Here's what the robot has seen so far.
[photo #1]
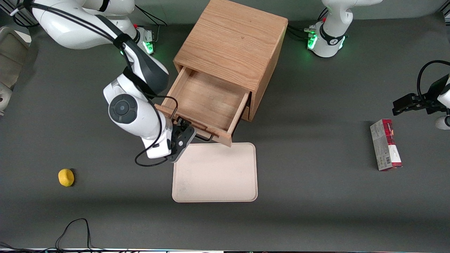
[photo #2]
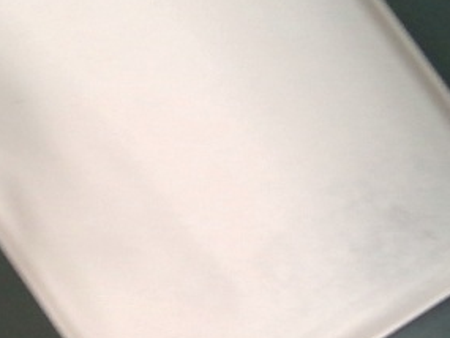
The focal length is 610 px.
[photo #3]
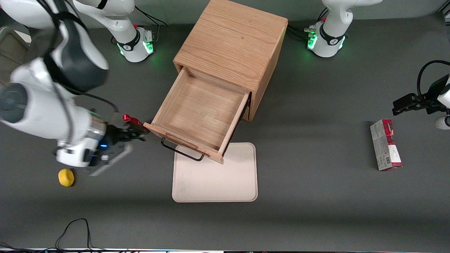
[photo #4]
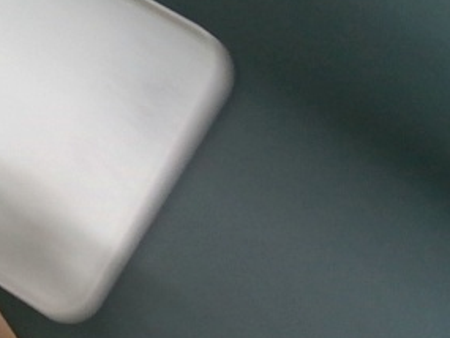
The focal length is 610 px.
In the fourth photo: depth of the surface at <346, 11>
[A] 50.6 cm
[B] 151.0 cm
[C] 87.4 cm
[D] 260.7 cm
[A]
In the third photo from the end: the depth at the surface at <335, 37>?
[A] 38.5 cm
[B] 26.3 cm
[A]
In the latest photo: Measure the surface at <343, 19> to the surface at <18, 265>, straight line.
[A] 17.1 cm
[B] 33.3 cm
[B]
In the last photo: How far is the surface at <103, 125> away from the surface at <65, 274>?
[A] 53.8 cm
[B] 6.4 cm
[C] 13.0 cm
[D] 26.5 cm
[C]
